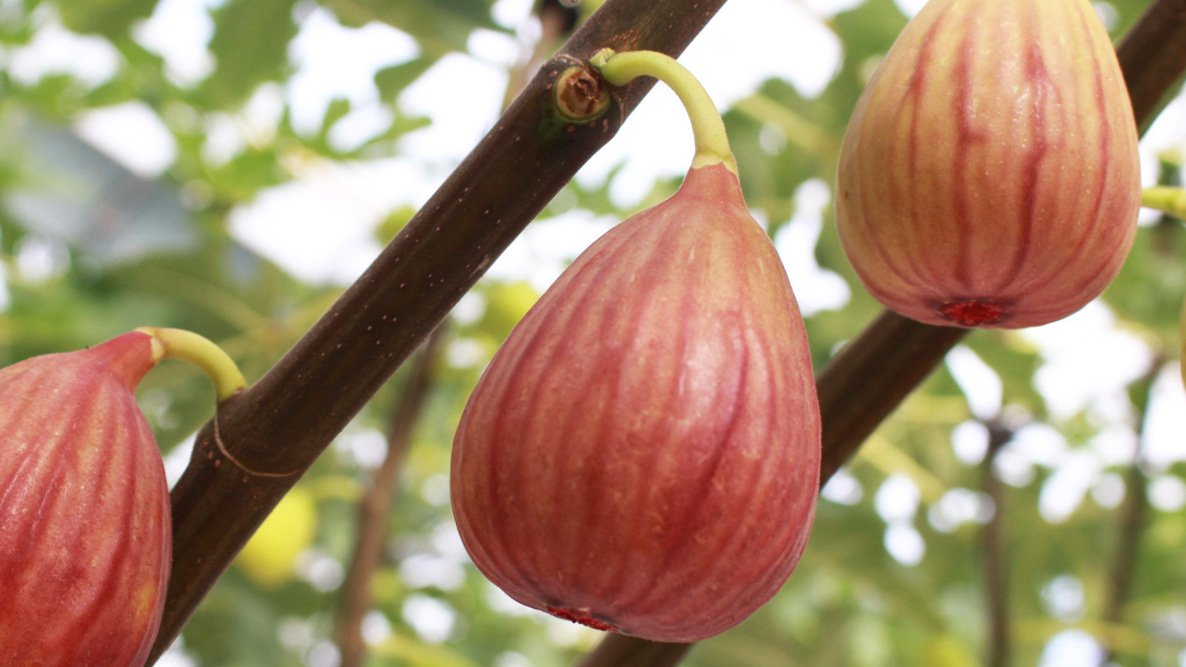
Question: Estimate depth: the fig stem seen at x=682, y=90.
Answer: Roughly 24.8 centimetres

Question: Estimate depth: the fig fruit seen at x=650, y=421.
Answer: Roughly 22.5 centimetres

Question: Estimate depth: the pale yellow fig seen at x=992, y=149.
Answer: Roughly 24.8 centimetres

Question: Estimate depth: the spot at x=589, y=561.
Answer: Roughly 22.7 centimetres

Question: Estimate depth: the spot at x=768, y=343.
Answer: Roughly 23.5 centimetres

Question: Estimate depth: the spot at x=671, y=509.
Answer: Roughly 22.5 centimetres

